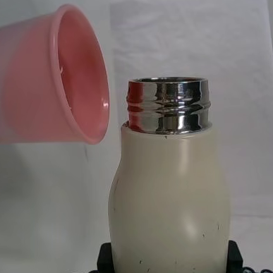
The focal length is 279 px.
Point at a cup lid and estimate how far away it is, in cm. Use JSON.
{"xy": [37, 80], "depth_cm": 11.1}
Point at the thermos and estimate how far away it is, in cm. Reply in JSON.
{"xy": [169, 207], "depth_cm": 13.1}
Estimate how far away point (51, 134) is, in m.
0.130
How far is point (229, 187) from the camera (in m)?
0.536
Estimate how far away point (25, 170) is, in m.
0.218
